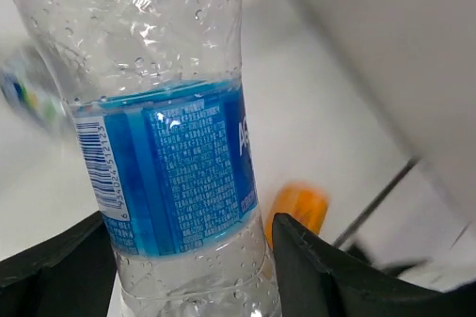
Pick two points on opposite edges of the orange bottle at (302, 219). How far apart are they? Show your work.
True span ~ 6.6 cm
Endpoints: (271, 208), (321, 227)
Apparent span = sqrt((321 - 271)**2 + (227 - 208)**2) = 53 px
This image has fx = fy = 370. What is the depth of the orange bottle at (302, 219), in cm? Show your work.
Depth = focal length * true span / apparent span = 370 * 6.6 / 53 = 46.1 cm
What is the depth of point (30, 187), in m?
0.399
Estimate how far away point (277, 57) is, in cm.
57.0
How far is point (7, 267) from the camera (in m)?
0.085
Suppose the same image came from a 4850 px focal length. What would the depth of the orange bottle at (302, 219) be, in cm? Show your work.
Depth = focal length * true span / apparent span = 4850 * 6.6 / 53 = 604.0 cm
